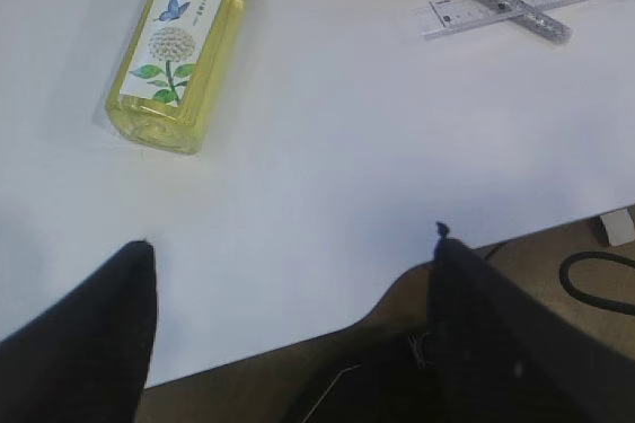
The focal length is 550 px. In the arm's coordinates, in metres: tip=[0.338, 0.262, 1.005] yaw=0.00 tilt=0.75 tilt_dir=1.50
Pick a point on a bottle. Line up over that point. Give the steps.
Bottle: pixel (173, 70)
Going straight down, the gripper lands at: (258, 329)
Error right in the image ≈ -0.060 m
Error up in the image ≈ 0.148 m
Image right, in the arm's axes = (cos(yaw), sin(yaw)) = (cos(0.00), sin(0.00)) = (1.000, 0.000)
Image up, in the arm's axes = (-sin(yaw), cos(yaw)) = (0.000, 1.000)
Move = error right × image right + error up × image up = -0.060 × (1.000, 0.000) + 0.148 × (0.000, 1.000) = (-0.060, 0.148) m
New position = tip + move = (0.338, 0.262) + (-0.060, 0.148) = (0.278, 0.410) m
Length of the move = √((-0.060)² + 0.148²) = 0.160 m
Already lined up (within 0.02 m)? 0.160 ≥ 0.02, so no
